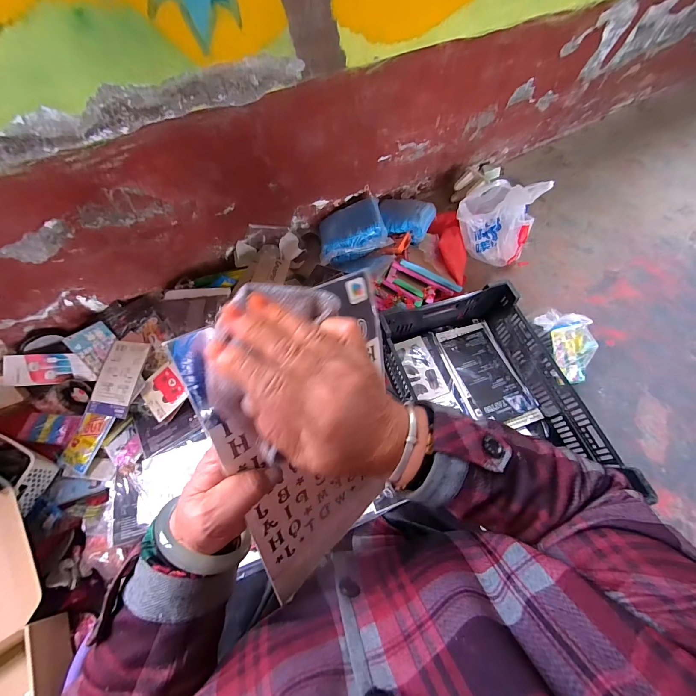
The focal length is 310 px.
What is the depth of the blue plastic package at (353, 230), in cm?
101.5
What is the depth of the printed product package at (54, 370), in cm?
80.6
